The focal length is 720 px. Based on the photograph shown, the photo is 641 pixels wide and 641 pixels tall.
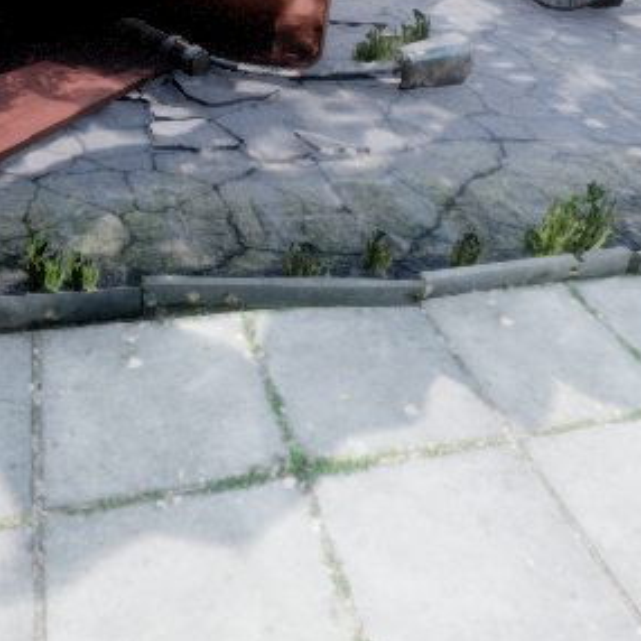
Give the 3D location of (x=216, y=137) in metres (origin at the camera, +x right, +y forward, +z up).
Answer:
(-0.78, 5.14, 1.37)

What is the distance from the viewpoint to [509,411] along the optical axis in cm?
352

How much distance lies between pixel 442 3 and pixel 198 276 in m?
7.25

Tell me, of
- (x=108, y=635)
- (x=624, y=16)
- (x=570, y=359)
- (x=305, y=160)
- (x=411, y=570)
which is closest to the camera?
(x=108, y=635)

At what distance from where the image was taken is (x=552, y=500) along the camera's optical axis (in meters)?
3.17

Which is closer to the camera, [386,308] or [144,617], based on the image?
[144,617]

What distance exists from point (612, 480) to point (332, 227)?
2.09 m

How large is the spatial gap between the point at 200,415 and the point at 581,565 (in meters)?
1.58

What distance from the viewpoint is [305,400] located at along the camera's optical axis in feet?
11.0

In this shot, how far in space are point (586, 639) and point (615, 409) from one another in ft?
4.04

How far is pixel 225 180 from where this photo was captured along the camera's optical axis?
4752 mm

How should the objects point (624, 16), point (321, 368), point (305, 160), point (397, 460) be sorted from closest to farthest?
point (397, 460) → point (321, 368) → point (305, 160) → point (624, 16)

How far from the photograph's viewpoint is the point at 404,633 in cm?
264

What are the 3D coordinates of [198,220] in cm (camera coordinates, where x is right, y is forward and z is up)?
(-76, 433, 63)

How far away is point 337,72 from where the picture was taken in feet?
20.1

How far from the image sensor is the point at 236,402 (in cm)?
328

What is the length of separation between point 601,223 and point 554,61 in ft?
13.9

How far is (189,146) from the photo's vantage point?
16.3ft

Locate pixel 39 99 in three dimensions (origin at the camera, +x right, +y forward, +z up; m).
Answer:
(-2.09, 4.99, 1.64)

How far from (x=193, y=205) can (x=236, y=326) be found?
1161 mm

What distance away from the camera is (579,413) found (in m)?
3.59

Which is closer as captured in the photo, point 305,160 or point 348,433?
point 348,433

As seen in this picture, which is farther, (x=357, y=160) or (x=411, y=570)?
(x=357, y=160)
